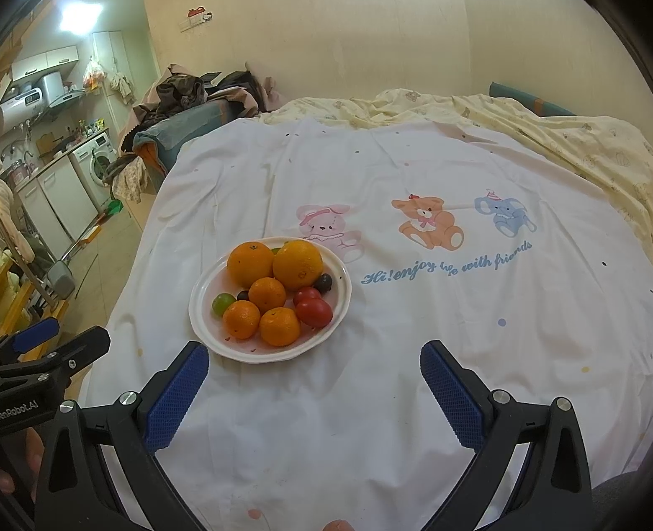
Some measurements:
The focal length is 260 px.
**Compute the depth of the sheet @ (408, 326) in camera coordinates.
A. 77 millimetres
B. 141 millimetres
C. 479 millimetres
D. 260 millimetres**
D

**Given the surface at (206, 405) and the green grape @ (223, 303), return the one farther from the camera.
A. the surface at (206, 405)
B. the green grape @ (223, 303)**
B

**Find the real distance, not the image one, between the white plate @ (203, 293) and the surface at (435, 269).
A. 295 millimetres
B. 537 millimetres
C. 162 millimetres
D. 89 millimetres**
A

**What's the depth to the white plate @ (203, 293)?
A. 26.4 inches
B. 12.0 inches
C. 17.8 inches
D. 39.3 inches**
B

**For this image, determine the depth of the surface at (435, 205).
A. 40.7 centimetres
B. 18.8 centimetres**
A

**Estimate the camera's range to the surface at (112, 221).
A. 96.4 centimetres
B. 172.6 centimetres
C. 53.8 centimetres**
B

